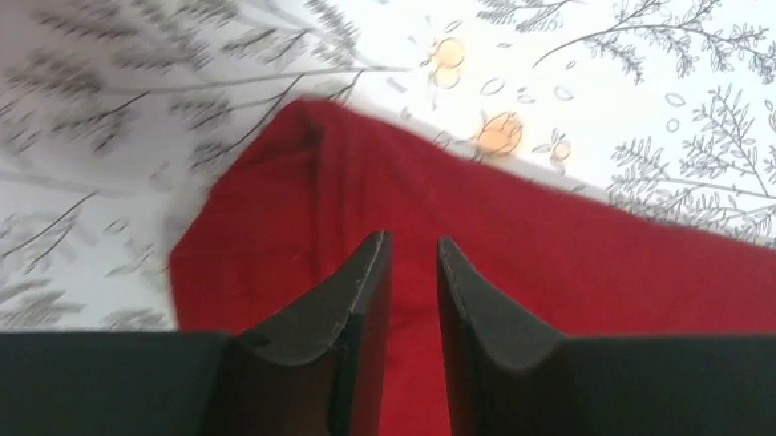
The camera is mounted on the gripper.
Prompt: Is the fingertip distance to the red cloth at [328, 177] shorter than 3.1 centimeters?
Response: no

